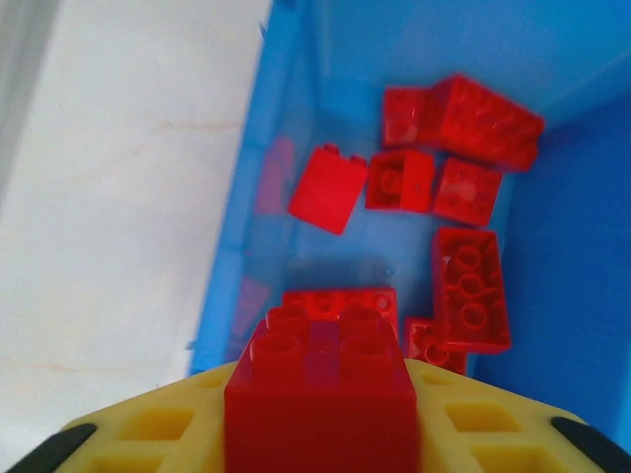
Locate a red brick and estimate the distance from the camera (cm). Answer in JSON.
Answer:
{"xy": [320, 389], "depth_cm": 6.4}

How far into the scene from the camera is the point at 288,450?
2.57 inches

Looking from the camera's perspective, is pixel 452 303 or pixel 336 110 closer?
pixel 452 303

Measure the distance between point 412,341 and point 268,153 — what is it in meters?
0.136

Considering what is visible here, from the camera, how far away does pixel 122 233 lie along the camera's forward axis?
0.242 m

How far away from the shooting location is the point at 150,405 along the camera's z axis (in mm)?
69

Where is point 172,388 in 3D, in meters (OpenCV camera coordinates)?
(-0.028, 0.030, 0.075)

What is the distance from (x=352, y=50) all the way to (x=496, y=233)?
13.1 cm

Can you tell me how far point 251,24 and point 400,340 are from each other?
21.4 centimetres

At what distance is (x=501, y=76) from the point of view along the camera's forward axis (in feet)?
0.617

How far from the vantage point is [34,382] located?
24.3cm

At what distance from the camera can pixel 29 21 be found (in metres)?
0.257

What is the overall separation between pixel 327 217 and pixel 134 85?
0.153 m

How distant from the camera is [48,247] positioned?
0.244 metres

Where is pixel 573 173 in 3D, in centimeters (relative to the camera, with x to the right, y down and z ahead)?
(12.1, -2.9, 18.0)

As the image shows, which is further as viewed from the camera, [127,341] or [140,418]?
[127,341]

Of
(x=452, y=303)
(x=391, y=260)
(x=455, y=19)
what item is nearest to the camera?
(x=455, y=19)

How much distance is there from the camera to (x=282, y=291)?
0.744 feet
